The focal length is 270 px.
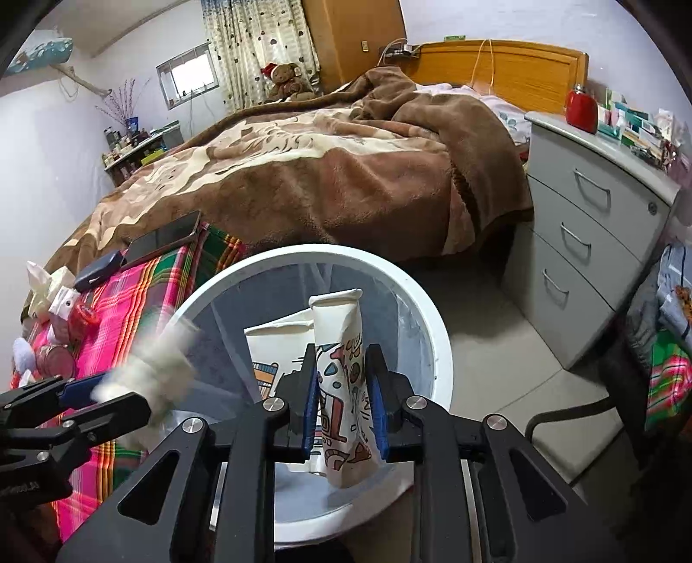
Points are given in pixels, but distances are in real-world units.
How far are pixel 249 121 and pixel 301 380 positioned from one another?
4.942 ft

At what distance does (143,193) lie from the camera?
0.84m

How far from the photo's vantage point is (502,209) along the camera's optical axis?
0.53 metres

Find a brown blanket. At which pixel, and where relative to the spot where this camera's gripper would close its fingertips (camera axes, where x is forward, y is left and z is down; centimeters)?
(325, 165), offset (40.8, 3.1, -30.3)

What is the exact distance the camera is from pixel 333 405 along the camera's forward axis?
91mm

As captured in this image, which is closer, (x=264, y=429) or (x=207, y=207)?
(x=264, y=429)

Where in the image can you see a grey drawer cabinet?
[584, 217]

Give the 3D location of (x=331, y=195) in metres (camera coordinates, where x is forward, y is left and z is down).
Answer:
(0.528, 0.015, -0.191)

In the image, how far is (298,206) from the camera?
1.705ft

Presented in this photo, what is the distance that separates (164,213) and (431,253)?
63.3 centimetres

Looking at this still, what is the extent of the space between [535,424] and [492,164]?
1.957 ft

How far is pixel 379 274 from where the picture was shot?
0.21 m

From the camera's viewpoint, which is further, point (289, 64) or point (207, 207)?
point (289, 64)

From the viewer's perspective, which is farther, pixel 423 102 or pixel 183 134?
pixel 183 134

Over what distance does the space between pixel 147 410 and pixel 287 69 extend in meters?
2.59

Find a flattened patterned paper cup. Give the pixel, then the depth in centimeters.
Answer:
(346, 381), 8.9 centimeters

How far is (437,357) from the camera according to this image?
14.9 centimetres

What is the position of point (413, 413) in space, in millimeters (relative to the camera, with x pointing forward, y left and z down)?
(72, -22, 37)

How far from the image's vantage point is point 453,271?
2.818ft

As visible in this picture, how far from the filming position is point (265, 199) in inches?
20.75
